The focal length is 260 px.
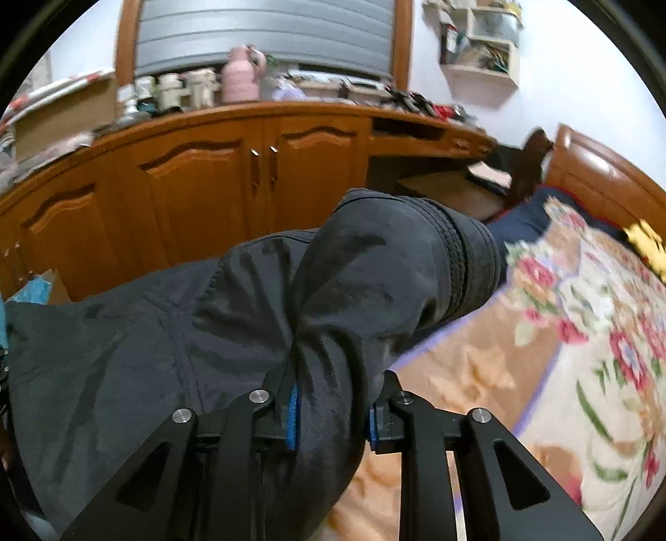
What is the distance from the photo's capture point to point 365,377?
0.080 m

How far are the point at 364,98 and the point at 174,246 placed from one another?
3.220 feet

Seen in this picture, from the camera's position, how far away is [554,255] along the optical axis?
0.459 meters

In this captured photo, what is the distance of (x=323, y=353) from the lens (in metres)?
0.086

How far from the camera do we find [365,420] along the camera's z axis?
0.247 ft

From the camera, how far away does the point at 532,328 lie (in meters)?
0.262

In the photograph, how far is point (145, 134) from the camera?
1.307ft

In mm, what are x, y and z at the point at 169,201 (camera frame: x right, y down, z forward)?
(-388, -205, 524)

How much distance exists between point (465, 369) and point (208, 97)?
3.029 ft

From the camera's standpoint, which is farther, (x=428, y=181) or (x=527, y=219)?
(x=428, y=181)

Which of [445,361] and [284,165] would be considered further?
[284,165]

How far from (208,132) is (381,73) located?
1175mm

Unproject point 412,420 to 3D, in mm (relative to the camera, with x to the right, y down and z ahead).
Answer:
(22, 37, 65)

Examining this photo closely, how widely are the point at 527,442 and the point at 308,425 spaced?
20.8 cm

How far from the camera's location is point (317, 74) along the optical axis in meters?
0.957

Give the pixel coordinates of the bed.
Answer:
[583, 353]

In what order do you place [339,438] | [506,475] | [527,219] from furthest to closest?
[527,219]
[339,438]
[506,475]

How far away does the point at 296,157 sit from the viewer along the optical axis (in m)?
0.669
